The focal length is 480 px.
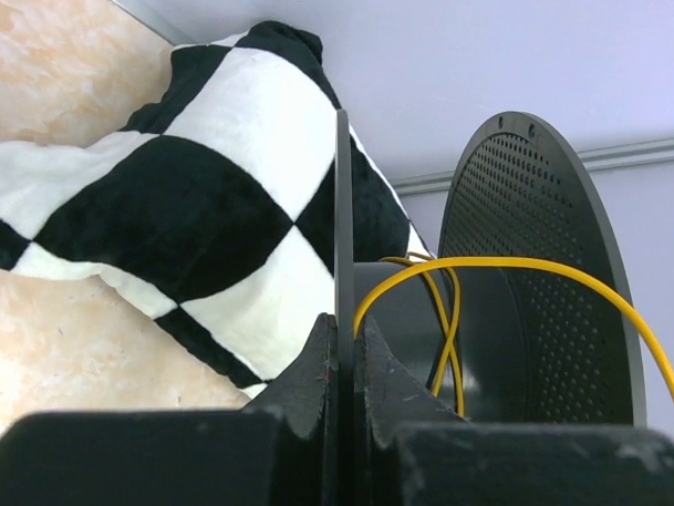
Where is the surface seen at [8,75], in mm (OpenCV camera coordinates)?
(-289, -156, 425)

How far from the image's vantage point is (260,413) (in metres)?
0.04

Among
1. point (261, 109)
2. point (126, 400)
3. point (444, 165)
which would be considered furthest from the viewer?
point (444, 165)

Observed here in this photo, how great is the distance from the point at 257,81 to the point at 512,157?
1.220 ft

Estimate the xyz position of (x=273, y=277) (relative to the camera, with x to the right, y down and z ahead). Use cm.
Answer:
(-5.8, 2.3, 44.5)

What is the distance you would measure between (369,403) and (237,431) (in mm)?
49

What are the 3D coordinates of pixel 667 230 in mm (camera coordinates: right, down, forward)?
(493, -33, 695)

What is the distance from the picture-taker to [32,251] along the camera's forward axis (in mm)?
389

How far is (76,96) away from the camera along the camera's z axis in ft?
1.55

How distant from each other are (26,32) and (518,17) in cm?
49.4

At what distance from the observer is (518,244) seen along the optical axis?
151mm

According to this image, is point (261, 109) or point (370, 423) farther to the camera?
point (261, 109)

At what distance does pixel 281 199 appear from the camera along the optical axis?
441 mm

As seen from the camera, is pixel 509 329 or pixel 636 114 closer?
pixel 509 329

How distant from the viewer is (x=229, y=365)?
1.749 feet

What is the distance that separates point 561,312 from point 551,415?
1.18 inches

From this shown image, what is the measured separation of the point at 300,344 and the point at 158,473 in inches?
18.53

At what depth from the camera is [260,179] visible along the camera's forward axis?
43.1 cm

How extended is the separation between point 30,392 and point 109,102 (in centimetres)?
29.1

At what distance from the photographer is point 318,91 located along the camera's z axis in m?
0.51

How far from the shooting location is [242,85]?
46.6 cm

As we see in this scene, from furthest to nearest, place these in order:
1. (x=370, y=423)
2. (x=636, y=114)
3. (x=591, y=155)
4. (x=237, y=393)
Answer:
1. (x=591, y=155)
2. (x=636, y=114)
3. (x=237, y=393)
4. (x=370, y=423)

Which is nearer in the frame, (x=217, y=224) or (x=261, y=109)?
(x=217, y=224)
